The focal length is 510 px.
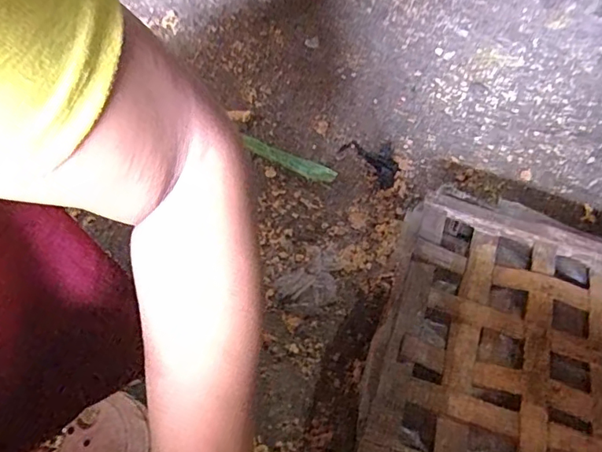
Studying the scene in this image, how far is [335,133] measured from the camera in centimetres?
80.7

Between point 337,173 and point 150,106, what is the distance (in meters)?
0.540

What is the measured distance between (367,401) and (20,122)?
0.384 metres

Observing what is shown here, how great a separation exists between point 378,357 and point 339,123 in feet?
1.443

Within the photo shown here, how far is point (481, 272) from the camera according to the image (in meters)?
0.557

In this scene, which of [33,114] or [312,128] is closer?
[33,114]

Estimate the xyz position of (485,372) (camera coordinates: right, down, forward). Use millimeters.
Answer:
(183, 144, 494)

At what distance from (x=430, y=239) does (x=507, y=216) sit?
10.7 cm

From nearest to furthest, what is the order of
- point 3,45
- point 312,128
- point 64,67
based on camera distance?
1. point 3,45
2. point 64,67
3. point 312,128

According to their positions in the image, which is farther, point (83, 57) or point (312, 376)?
point (312, 376)

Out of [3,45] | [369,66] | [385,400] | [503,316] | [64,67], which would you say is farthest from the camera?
[369,66]

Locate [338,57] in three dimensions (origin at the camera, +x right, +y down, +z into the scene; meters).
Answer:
(0.069, -0.305, 0.916)

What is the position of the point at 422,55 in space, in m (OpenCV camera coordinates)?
(0.227, -0.319, 0.931)

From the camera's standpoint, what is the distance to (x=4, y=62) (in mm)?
176

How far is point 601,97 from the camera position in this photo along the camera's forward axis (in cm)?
87.9

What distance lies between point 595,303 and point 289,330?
1.145 feet

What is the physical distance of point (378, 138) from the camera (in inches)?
32.03

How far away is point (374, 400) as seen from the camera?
47.2 cm

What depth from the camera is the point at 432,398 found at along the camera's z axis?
1.558ft

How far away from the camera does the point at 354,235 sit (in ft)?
2.357

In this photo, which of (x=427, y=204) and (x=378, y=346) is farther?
(x=427, y=204)

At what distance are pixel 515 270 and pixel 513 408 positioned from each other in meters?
0.153

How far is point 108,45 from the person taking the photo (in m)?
0.213
